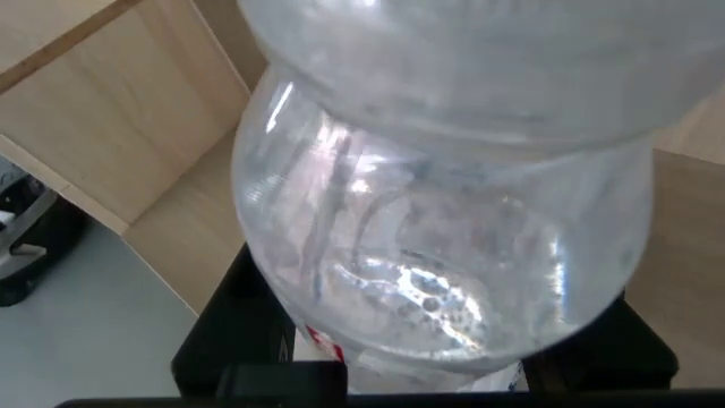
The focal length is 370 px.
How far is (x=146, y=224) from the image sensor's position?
1.792 ft

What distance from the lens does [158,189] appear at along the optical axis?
2.047ft

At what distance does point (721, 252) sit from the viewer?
0.312 meters

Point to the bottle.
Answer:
[442, 204]

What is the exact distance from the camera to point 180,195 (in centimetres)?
57.1
